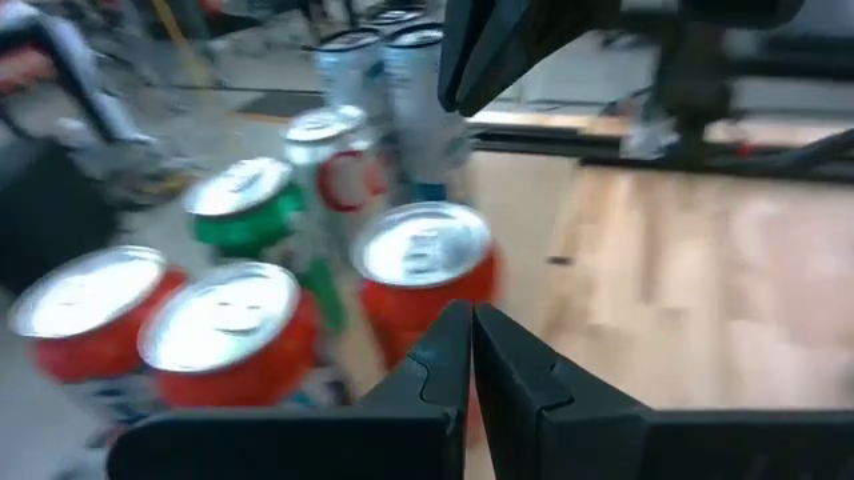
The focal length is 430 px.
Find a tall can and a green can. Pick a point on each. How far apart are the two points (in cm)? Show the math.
Tall can: at (82, 312), depth ≈ 17.4 cm
Green can: at (244, 204), depth ≈ 22.0 cm
Difference across the image ≈ 6.7 cm
Depth difference = 22.0 − 17.4 = 4.6 cm
Total distance = √(difference across the image² + depth difference²) = √(6.7² + 4.6²) = 8.1 cm
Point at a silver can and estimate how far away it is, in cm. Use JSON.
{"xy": [339, 171], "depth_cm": 27.7}
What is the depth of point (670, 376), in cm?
39.9
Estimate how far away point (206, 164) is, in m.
2.708
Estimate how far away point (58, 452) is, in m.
1.353
